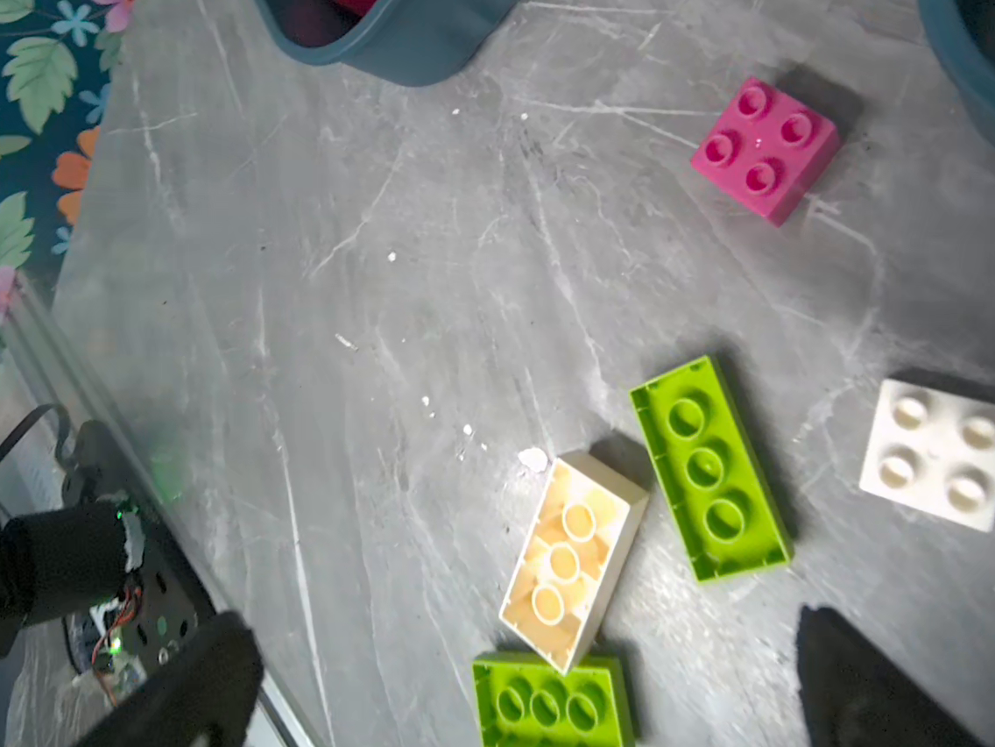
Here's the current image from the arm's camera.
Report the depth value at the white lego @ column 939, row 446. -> About 163 mm
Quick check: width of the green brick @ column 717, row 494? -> About 32 mm
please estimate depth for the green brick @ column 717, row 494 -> About 196 mm
